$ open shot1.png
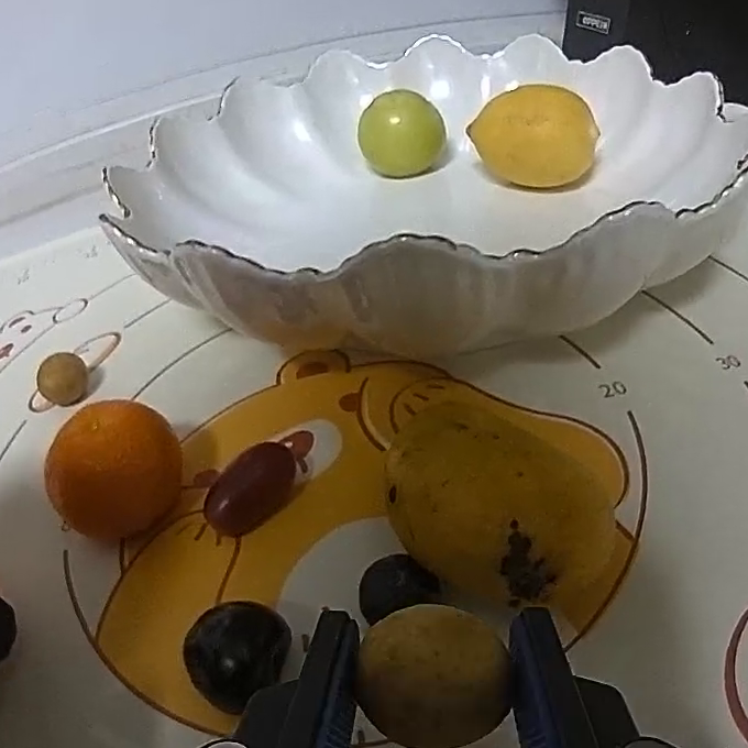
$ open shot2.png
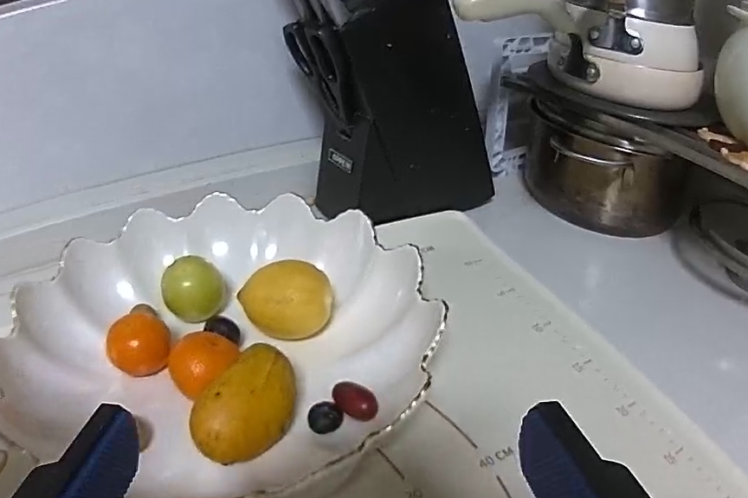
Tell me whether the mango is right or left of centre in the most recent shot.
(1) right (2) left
2
